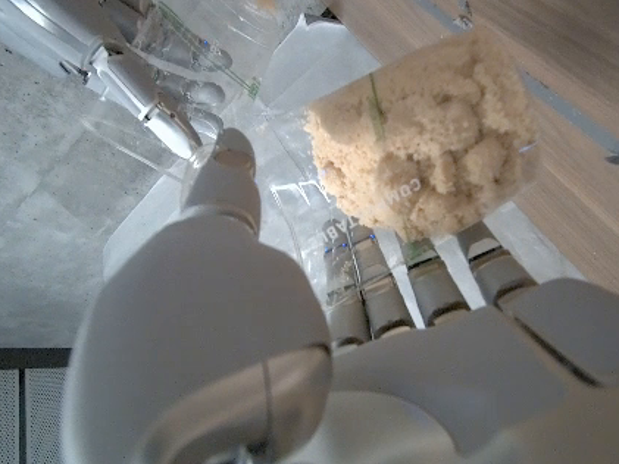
> what depth is the surface at column 122, row 181 at
Round it.
Around 1.01 m.
> what is distance of the surface at column 22, row 332 to the camera
Round it.
Around 1.28 m.
> How far does the camera sit from the surface at column 131, row 74? Round it.
Around 0.19 m.
> For this image, is the camera closer to the surface at column 322, row 11 or not, when compared with the surface at column 33, row 9? Return a boolean.
False
> How far back from the lens is the surface at column 577, row 266? Round it.
Around 0.39 m.
> Find the depth of the surface at column 25, row 128. Round it.
Around 0.82 m.
> How far is the surface at column 577, row 266 to the surface at column 322, row 11? Round it.
Around 0.79 m.
> I want to know how far the surface at column 131, row 74 is from the surface at column 122, row 181. Round it.
Around 0.94 m.
